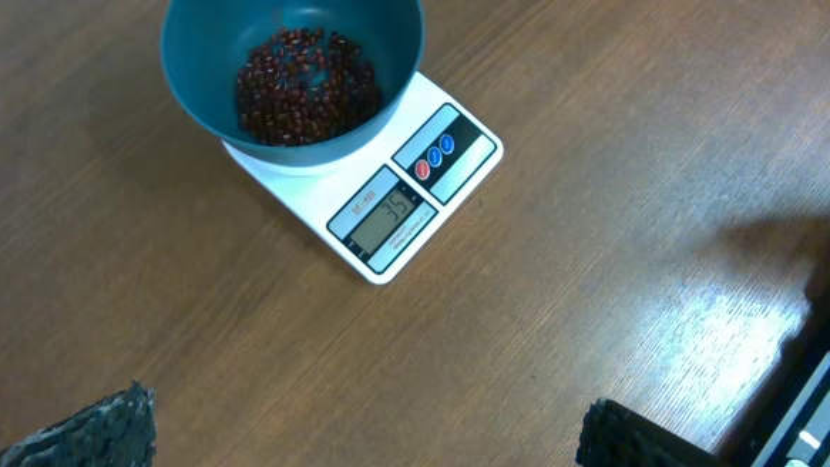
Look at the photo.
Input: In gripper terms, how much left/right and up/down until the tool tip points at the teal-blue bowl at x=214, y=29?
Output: Left by 11.6 cm, up by 7.4 cm
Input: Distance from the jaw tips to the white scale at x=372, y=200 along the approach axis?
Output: 26.2 cm
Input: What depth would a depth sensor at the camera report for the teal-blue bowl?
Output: 33.2 cm
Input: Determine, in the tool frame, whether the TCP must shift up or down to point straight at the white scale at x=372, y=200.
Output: Down
